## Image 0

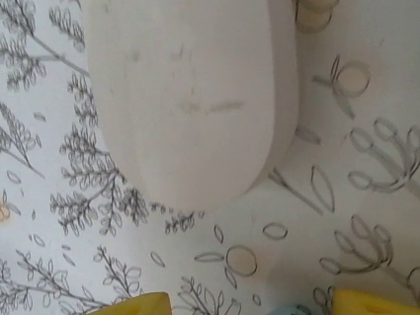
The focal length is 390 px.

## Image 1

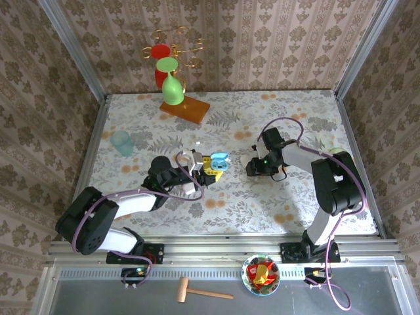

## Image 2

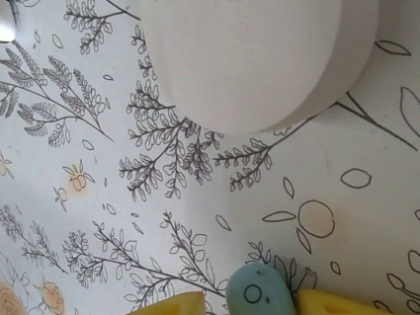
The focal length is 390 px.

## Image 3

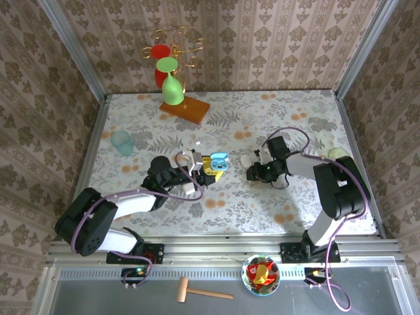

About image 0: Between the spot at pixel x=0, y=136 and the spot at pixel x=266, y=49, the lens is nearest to the spot at pixel x=266, y=49.
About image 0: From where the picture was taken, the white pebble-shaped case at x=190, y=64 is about 7 centimetres away.
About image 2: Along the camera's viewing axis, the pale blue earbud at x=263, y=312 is 9 centimetres out.
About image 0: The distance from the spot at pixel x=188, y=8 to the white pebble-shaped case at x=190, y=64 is 1 centimetre.
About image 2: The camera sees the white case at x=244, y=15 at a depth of 6 centimetres.
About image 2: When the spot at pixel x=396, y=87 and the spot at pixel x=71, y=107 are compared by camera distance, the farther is the spot at pixel x=71, y=107.
